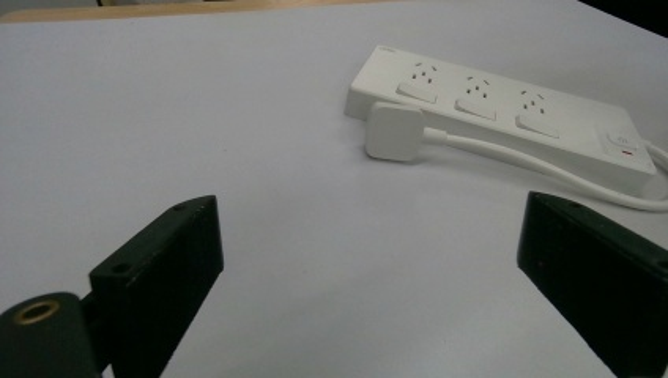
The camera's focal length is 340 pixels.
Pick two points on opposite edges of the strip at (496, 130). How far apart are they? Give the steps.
Physical size ≈ 21.3 cm
Opposite edges: (349, 94), (656, 171)
Apparent size = √((656 − 349)² + (171 − 94)²) = 317 px
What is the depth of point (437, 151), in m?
0.25
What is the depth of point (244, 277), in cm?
16.8
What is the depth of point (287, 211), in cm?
20.0
